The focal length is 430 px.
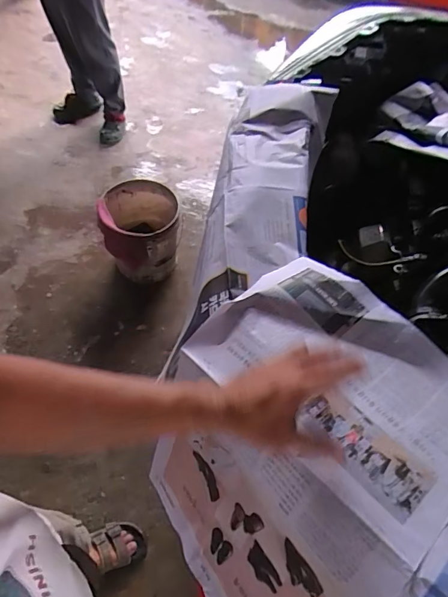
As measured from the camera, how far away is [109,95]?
211.1 cm

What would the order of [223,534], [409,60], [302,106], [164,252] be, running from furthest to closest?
1. [164,252]
2. [409,60]
3. [302,106]
4. [223,534]

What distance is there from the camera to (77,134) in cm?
218.0

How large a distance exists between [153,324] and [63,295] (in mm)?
375

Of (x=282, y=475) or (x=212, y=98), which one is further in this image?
(x=212, y=98)

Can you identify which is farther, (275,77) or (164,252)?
(164,252)

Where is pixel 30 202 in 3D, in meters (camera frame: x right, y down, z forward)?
(-0.902, -0.447, 2.005)

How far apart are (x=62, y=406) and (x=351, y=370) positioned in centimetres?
31.4

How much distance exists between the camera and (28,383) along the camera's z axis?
392 mm

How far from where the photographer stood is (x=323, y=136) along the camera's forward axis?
102.9 cm

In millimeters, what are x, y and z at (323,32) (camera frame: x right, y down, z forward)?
(267, -708, 1145)

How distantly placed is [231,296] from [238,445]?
22.2cm

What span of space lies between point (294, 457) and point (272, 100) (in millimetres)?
812

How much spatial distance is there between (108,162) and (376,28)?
1.352 meters

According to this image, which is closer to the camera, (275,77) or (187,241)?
(275,77)

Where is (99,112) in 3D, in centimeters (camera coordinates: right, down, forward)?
(-64.3, -95.9, 221.5)

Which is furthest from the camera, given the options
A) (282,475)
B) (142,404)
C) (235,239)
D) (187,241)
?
(187,241)

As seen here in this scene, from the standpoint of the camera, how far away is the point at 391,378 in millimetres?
589

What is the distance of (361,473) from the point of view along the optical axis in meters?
0.498

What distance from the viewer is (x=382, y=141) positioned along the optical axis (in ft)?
3.494

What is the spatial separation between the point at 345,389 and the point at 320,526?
172 millimetres

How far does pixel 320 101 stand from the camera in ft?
3.281

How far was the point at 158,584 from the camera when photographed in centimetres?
117.7
